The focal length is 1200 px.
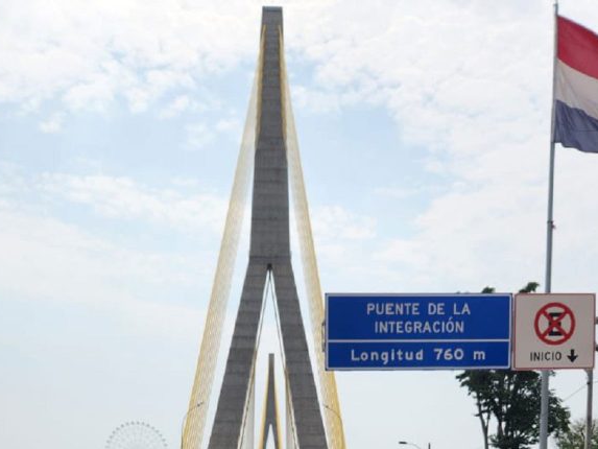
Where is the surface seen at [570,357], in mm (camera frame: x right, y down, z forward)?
(4631, 2271, 20456)

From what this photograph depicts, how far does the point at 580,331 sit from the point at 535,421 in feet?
161

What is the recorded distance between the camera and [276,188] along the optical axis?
48.4 meters

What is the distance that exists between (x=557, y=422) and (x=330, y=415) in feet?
89.5

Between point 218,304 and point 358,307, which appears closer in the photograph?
point 358,307

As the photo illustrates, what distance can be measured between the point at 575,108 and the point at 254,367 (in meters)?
29.2

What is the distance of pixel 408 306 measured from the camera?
863 inches

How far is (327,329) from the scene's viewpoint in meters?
22.3

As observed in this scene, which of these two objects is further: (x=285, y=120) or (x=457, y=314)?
(x=285, y=120)

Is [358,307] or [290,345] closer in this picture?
[358,307]

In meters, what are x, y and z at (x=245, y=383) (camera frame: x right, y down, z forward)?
(-2.14, 6.39, 48.09)

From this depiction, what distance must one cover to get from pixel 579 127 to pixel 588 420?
17.1 ft

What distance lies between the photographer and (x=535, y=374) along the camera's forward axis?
67.6 m

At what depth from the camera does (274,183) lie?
159 feet

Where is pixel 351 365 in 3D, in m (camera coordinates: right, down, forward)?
(0.96, 2.61, 22.14)

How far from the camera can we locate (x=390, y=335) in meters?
21.9

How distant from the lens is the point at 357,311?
2210 cm

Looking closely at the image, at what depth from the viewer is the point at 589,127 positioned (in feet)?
69.1

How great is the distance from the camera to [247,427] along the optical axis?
68.1 meters

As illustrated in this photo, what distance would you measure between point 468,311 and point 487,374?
47499 millimetres

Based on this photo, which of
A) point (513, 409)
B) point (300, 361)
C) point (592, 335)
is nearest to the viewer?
point (592, 335)

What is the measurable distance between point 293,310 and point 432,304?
27011mm

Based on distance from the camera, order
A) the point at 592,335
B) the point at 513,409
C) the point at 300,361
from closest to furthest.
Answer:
the point at 592,335 < the point at 300,361 < the point at 513,409
